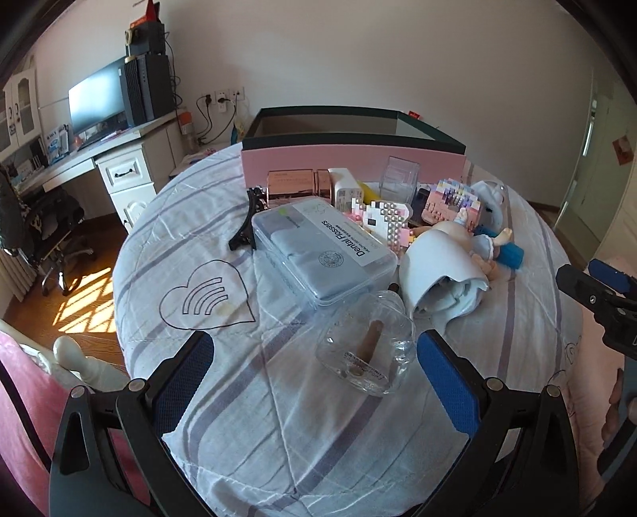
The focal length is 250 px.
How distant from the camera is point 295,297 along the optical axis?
151mm

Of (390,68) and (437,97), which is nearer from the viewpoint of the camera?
(390,68)

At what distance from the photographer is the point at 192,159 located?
1.089 metres

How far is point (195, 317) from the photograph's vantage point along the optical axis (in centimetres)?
13.8

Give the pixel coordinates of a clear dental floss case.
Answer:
(322,250)

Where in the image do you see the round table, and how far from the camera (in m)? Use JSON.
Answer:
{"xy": [191, 222], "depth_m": 0.212}

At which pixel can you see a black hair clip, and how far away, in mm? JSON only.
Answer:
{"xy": [245, 226], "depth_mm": 188}

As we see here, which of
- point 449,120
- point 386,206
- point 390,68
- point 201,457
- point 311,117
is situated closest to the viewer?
point 201,457

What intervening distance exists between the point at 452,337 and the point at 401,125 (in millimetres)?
441

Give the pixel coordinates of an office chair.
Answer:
(43, 230)

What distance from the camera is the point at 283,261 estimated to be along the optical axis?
0.139 metres

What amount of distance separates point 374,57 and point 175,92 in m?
1.179

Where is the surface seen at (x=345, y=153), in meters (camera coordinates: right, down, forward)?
(0.035, -0.120, 0.251)

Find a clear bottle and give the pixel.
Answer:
(364, 350)

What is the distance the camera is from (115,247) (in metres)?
1.288

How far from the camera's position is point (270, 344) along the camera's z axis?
127mm

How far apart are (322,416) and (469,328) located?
10.6cm

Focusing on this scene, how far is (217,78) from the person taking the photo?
3.337ft

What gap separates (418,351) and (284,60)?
4.874 ft

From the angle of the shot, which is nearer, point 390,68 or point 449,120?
point 390,68

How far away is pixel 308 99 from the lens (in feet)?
3.901

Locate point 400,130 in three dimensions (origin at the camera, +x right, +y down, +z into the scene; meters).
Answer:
(0.177, -0.266, 0.422)
